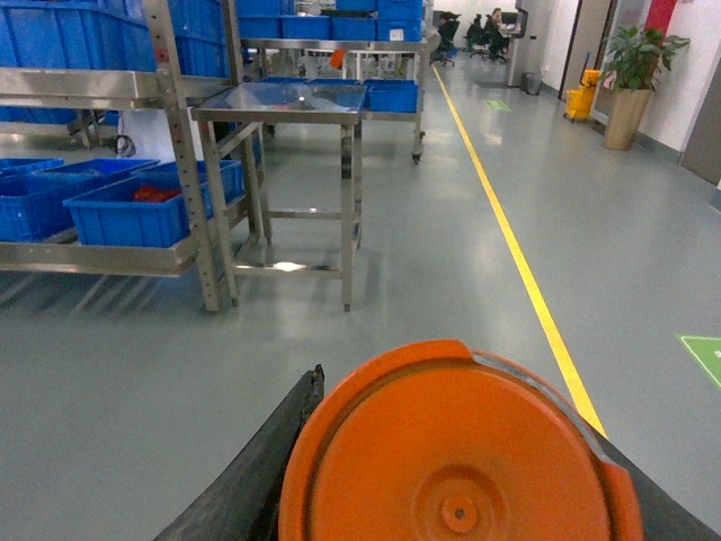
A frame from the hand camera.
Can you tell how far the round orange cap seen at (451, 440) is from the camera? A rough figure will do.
The round orange cap seen at (451, 440) sits about 7 centimeters away.
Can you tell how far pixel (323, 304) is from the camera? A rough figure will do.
Pixel (323, 304) sits about 191 centimeters away.
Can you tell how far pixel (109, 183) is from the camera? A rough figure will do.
Pixel (109, 183) sits about 196 centimeters away.
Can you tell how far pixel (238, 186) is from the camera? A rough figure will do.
Pixel (238, 186) sits about 230 centimeters away.
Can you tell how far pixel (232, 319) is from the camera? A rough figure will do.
Pixel (232, 319) sits about 181 centimeters away.
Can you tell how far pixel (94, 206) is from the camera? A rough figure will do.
Pixel (94, 206) sits about 149 centimeters away.
